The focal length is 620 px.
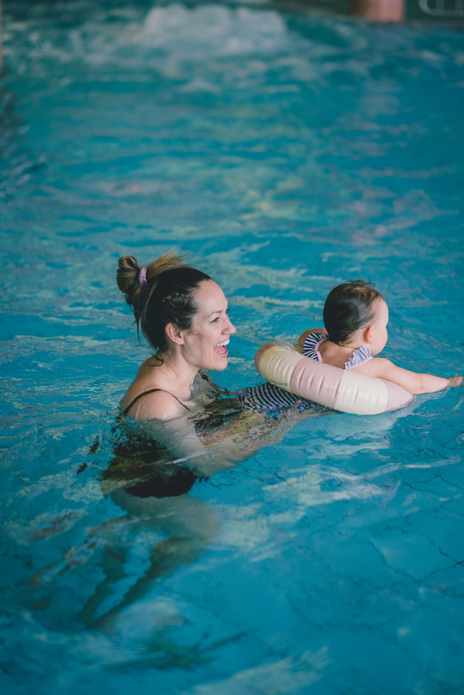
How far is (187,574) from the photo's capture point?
2662 mm

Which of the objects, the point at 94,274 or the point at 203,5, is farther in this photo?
the point at 203,5

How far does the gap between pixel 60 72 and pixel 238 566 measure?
1263 cm

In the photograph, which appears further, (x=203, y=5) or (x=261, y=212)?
(x=203, y=5)

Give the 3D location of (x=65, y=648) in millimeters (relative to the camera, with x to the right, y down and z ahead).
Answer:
(-621, 1125, 2322)

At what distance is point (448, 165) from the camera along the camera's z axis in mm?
8164

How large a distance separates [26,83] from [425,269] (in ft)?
31.3

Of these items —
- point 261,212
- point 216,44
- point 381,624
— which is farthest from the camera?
point 216,44

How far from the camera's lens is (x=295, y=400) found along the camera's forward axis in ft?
11.6

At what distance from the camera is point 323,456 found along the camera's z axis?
3367 mm

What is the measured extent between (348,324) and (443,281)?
2.49 m

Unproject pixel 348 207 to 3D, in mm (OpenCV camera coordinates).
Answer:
(1343, -1609, 7156)

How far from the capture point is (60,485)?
122 inches

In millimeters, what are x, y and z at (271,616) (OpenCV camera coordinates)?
(158, 1092, 2525)

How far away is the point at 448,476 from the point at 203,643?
155cm

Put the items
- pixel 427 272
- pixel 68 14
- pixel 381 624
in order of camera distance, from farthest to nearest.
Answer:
pixel 68 14
pixel 427 272
pixel 381 624

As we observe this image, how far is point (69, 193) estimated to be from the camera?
764cm

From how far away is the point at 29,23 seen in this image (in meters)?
16.8

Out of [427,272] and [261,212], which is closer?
[427,272]

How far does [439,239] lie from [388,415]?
3410 mm

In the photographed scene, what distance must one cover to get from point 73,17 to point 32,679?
18.9 metres

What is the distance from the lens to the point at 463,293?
212 inches

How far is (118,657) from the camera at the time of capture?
90.7 inches
